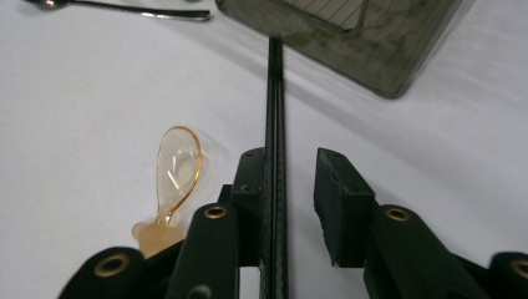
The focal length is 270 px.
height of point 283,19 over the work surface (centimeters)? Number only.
2.1
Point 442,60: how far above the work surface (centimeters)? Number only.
0.0
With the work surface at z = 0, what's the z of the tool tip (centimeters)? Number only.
3.0
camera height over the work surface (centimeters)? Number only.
13.3
